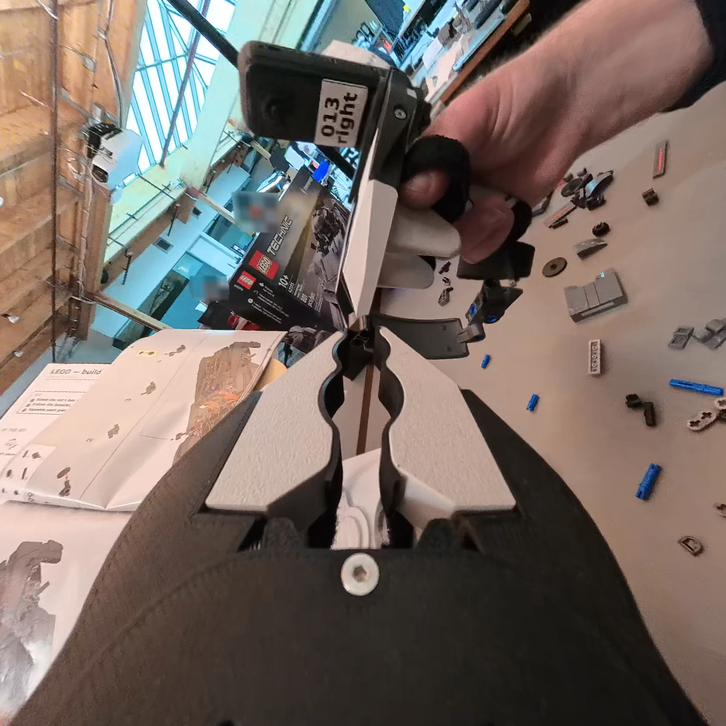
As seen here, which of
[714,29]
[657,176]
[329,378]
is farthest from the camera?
[657,176]

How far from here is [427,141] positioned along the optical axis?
148mm

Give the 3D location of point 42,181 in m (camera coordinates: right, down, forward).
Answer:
(-4.001, -2.266, 3.807)

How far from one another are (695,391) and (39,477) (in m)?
0.510

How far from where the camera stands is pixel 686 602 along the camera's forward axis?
160 mm

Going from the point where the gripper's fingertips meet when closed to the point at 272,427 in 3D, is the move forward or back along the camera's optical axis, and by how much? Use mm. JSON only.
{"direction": "back", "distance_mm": 70}

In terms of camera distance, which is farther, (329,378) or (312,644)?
(329,378)

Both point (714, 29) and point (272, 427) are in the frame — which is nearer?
point (272, 427)

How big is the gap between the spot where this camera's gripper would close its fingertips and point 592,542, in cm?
11.5

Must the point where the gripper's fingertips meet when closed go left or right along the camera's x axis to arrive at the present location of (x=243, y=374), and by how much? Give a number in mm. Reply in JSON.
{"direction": "left", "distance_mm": 138}

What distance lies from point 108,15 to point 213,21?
2106 millimetres

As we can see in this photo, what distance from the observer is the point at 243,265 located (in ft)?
1.409

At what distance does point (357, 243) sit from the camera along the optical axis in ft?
0.474

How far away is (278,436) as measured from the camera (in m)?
0.079

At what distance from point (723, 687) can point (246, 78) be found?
0.392 meters

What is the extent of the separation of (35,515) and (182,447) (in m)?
0.119

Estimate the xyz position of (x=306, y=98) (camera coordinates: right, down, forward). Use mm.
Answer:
(-35, -164, 189)

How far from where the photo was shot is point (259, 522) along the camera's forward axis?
0.061 metres

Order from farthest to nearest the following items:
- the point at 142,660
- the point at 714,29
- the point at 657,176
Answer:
1. the point at 657,176
2. the point at 714,29
3. the point at 142,660

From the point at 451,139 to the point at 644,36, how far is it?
116mm

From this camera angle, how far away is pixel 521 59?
16.6 cm

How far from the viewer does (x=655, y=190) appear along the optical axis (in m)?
0.286

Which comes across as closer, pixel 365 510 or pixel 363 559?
pixel 363 559

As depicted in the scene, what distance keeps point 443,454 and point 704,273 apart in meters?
0.290

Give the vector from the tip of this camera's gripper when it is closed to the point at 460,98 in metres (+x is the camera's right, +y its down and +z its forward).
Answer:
(0.055, -0.133, 0.019)

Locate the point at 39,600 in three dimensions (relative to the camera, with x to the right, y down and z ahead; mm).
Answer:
(-230, 169, 217)

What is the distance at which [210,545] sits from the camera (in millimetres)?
57
